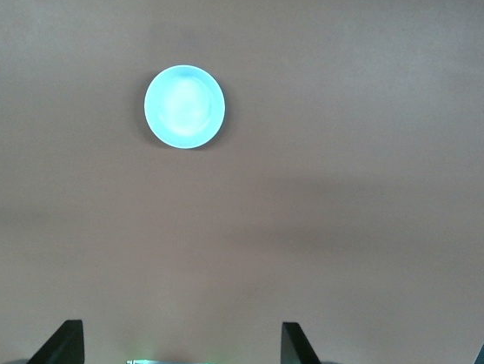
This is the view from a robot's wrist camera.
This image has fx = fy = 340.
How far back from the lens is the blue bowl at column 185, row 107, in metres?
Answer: It's about 0.536 metres away.
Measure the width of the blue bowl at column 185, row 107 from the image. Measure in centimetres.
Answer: About 12.2 centimetres, judging by the image.
